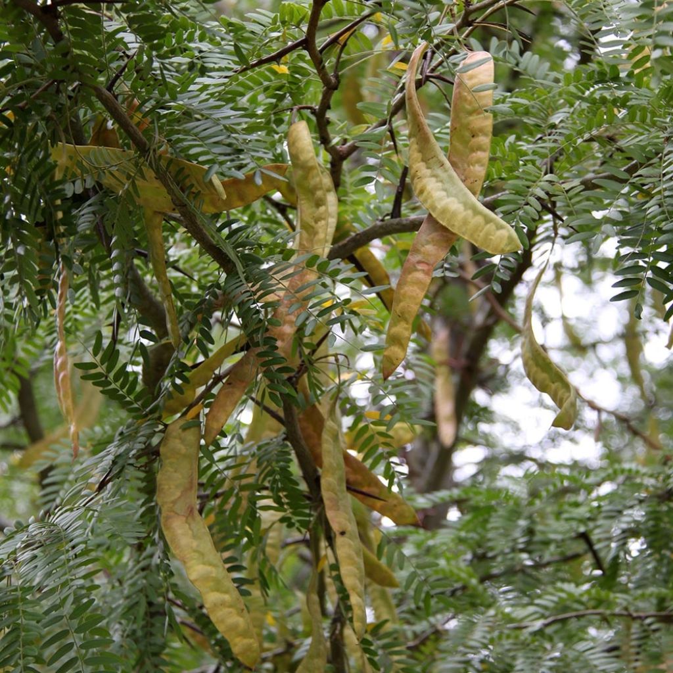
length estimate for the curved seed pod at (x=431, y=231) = 15.0 centimeters
